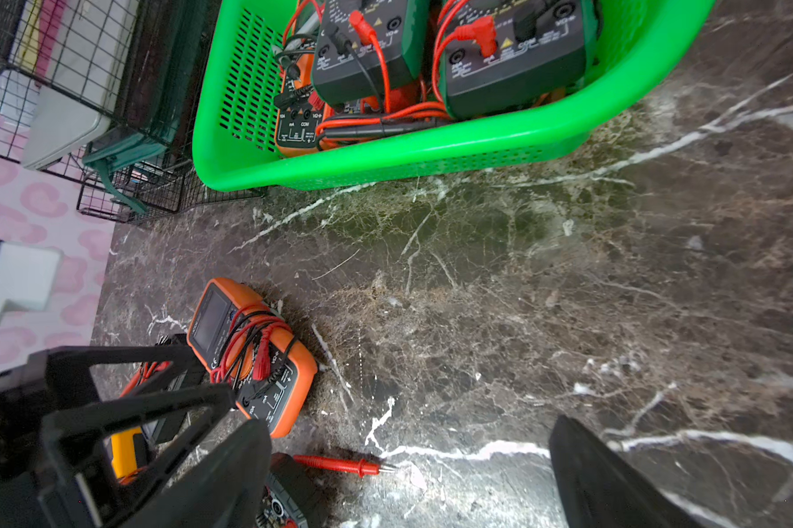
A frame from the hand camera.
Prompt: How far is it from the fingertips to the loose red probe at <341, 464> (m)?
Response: Approx. 0.20 m.

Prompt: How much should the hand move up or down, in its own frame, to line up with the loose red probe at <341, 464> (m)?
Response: 0.17 m down.

